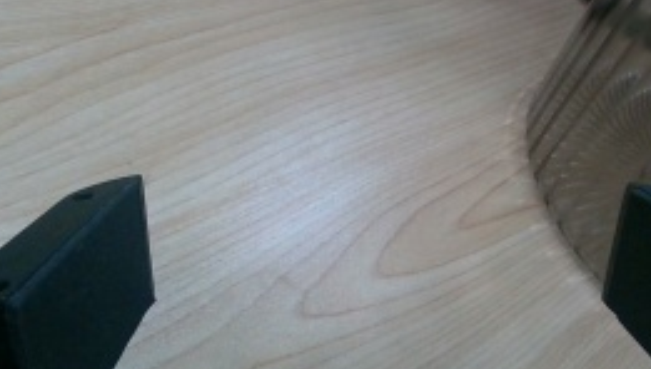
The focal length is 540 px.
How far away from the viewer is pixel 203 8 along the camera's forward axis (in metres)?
0.227

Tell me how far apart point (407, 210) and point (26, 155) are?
0.398ft

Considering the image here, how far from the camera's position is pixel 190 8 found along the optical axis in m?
0.224

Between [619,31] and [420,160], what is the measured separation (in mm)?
77

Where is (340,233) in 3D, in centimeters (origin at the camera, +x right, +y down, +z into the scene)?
(0.5, 1.6, 17.2)

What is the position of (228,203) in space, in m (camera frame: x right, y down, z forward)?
(-0.030, 0.006, 0.169)

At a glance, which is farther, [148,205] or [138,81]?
[138,81]

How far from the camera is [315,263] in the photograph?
0.535ft

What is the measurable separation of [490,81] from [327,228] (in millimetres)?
122

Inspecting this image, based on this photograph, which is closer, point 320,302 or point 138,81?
point 320,302

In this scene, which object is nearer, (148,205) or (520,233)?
(148,205)

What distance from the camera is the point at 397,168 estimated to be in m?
0.197

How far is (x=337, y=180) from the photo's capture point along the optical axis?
18.6 centimetres

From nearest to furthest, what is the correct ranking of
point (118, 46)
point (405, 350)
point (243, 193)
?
point (405, 350)
point (243, 193)
point (118, 46)

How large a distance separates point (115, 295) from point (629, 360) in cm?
15.9

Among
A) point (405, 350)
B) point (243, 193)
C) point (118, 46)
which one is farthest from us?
point (118, 46)

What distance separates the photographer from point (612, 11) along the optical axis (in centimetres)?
17.7

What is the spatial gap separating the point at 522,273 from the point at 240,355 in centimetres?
9.8

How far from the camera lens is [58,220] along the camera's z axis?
0.261 ft

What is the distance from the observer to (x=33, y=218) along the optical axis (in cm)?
15.0

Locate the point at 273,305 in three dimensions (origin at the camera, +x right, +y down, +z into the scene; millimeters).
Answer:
(-15, 34, 151)

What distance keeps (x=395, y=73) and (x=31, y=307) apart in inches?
7.53

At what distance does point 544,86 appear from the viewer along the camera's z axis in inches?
8.59
